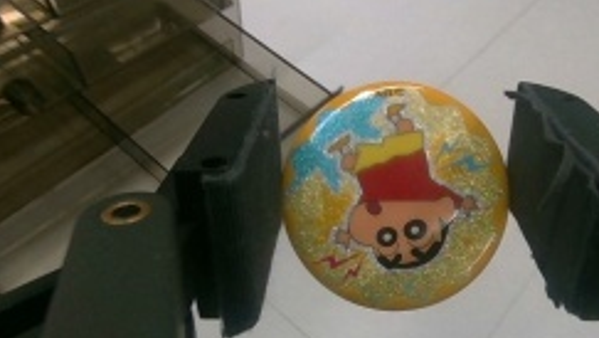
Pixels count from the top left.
<question>Could you check which is nearer to the camera, the spot at pixel (237, 196) or the spot at pixel (33, 131)?</question>
<answer>The spot at pixel (237, 196).</answer>
<question>What distance separates the spot at pixel (284, 245) from the camera?</question>
<answer>22.7 centimeters.</answer>
<question>Find the round orange badge. Give the pixel, then the depth in centimetres. Don't guess: give "skip" if it isn't shown.</question>
<answer>(398, 198), 9.2 centimeters</answer>
